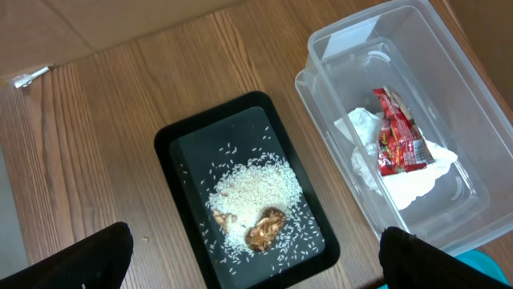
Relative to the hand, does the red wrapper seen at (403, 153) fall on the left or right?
right
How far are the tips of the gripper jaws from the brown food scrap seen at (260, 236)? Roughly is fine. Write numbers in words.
twelve inches
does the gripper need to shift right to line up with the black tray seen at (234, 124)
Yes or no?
no
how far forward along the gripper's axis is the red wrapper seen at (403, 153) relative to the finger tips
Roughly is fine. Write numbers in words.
ten inches
